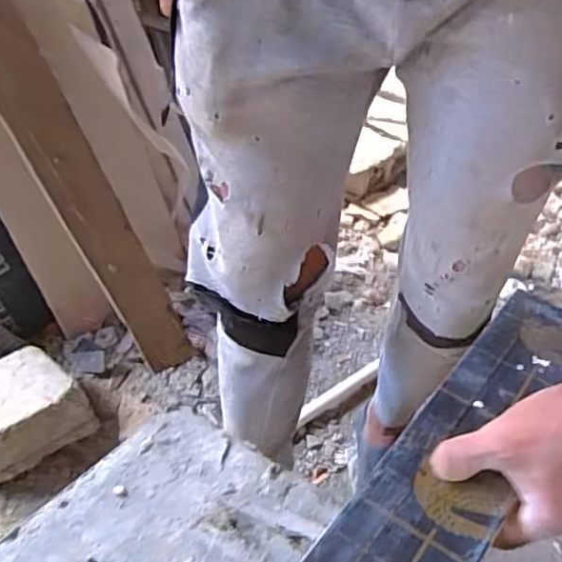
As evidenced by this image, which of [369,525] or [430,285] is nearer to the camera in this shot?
[369,525]

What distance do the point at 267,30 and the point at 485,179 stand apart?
211mm

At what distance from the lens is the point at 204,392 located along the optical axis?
1054 mm

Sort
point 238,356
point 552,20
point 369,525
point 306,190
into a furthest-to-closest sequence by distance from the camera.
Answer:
point 238,356, point 306,190, point 552,20, point 369,525

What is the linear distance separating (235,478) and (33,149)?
2.527 feet

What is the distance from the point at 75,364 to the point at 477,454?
94.4cm

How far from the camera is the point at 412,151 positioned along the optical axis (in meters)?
0.57

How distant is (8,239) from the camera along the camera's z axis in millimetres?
1113

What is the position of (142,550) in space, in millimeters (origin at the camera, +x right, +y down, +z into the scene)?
(-79, 158, 330)

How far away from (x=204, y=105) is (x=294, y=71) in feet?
0.27

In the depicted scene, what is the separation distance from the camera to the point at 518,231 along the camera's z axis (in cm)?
51.3

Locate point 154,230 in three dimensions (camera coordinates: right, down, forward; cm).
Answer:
(-25.5, -9.5, 128.8)

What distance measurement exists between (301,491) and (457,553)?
106 millimetres

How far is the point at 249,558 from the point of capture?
31.8cm

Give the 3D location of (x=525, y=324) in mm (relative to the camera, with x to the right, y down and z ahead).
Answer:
(203, 36, 447)

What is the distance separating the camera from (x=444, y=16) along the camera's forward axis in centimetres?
44.7

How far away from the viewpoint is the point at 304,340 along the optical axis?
65.0 centimetres

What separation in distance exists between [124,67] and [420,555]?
115.1cm

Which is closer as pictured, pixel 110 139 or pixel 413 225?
pixel 413 225

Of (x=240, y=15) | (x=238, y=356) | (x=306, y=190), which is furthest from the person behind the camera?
(x=238, y=356)

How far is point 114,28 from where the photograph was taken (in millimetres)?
1233

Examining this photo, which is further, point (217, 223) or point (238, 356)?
point (238, 356)

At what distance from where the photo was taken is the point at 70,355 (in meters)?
1.14
